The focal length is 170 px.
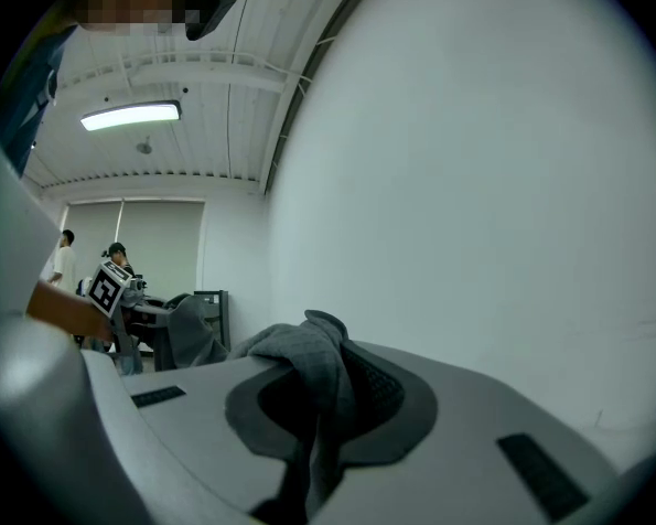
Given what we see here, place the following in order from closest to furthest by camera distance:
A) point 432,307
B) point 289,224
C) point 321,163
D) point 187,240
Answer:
point 432,307, point 321,163, point 289,224, point 187,240

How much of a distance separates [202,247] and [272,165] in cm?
162.2

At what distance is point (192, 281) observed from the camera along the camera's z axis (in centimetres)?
222.7

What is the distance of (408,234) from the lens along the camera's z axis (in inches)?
12.76

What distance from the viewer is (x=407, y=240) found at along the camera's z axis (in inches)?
12.89

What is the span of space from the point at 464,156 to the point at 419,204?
124 mm

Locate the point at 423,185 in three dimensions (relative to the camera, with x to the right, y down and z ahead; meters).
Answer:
(0.187, -0.152, 0.280)

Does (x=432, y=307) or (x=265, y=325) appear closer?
(x=432, y=307)

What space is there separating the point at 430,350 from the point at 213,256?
9.316 ft

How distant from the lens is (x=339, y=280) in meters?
0.589

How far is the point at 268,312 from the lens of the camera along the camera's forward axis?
2393 mm

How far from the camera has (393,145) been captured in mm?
340

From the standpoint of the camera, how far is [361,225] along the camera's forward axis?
47.0cm

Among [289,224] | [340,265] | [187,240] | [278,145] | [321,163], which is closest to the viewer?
[340,265]

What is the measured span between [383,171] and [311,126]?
837mm

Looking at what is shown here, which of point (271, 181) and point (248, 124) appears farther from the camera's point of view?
point (271, 181)

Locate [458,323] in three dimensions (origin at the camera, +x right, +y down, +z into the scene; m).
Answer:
(0.221, 0.106, 0.228)

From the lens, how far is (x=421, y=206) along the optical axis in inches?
11.45

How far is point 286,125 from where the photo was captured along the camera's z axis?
1463 mm

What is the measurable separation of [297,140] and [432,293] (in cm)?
146.1

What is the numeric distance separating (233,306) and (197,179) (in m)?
2.145

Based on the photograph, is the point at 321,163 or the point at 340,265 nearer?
the point at 340,265

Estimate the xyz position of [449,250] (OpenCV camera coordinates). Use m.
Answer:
(0.208, -0.020, 0.245)
